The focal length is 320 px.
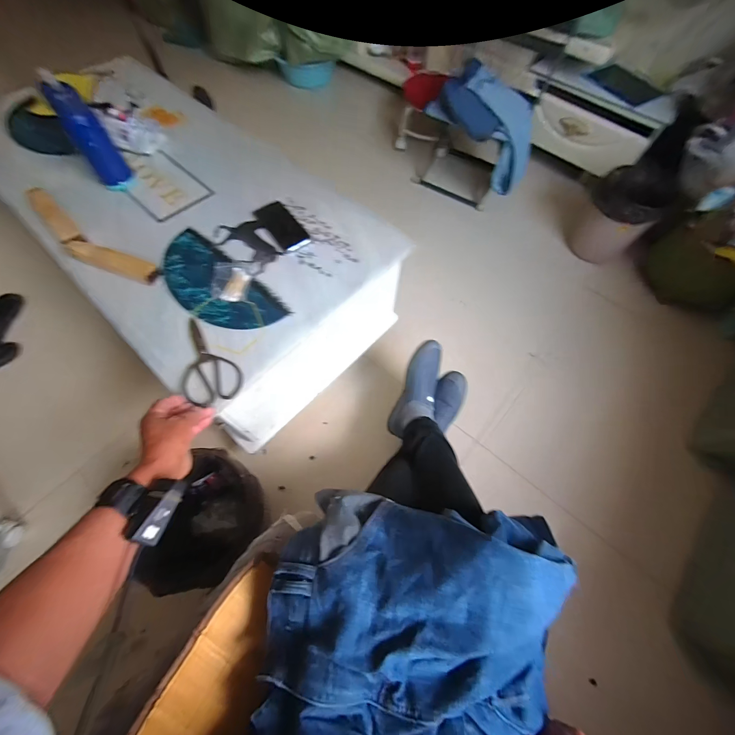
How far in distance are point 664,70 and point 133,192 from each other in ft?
6.992

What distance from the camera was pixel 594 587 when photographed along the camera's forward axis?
875mm

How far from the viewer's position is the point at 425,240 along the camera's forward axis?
1.539m

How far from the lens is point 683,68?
1.319 metres

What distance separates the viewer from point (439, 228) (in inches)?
59.36

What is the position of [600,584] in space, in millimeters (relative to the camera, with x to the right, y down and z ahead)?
(641, 597, 867)

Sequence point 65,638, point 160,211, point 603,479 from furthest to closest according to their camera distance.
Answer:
point 603,479 → point 160,211 → point 65,638

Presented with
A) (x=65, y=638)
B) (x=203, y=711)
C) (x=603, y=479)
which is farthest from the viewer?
(x=603, y=479)

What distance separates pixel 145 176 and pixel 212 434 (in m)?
0.717

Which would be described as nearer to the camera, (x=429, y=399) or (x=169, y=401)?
(x=169, y=401)

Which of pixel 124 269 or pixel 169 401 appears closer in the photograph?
pixel 169 401

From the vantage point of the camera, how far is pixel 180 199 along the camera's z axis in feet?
2.680

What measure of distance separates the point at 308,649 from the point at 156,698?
205 millimetres

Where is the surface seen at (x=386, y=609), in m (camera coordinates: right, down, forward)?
(0.021, 0.273, 0.356)

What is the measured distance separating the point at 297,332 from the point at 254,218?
1.178 ft

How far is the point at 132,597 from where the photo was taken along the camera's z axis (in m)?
0.505

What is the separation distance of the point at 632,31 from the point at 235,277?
77.03 inches

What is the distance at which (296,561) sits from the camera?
1.341ft

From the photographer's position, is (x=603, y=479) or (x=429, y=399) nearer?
(x=429, y=399)

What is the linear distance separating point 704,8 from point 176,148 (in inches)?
76.20

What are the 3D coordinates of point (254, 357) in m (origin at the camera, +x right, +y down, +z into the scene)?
(-0.218, -0.020, 0.610)

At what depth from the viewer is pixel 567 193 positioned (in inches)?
56.60

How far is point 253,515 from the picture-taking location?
24.80 inches
